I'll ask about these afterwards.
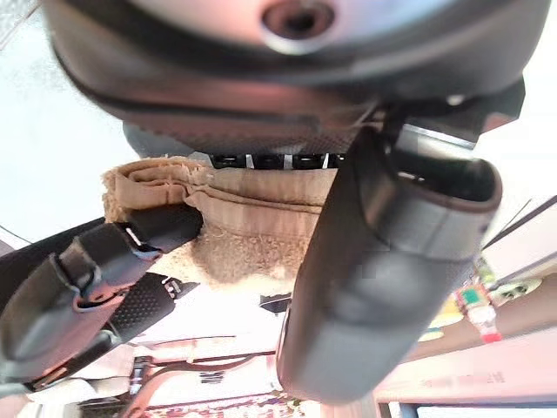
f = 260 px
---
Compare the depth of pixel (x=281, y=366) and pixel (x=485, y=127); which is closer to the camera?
Pixel (x=485, y=127) sits closer.
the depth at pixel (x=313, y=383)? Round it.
10 cm, roughly.
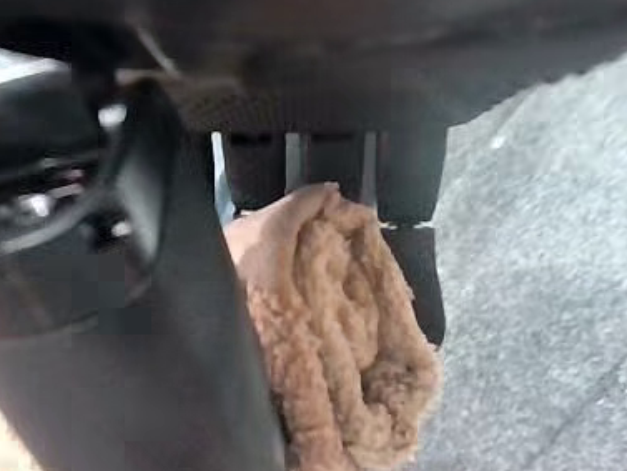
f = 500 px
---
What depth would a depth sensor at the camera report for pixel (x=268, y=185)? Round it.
13 cm or so.
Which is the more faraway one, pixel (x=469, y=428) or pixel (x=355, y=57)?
The farther one is pixel (x=469, y=428).
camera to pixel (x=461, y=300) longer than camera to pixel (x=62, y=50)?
yes
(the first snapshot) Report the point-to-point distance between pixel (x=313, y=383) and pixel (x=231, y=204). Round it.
About 7 cm.
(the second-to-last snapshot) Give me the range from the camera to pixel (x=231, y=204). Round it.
It's about 10 cm away.
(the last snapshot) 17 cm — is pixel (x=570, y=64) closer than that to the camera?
yes
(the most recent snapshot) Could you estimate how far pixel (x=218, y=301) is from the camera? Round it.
Roughly 8 cm from the viewpoint.
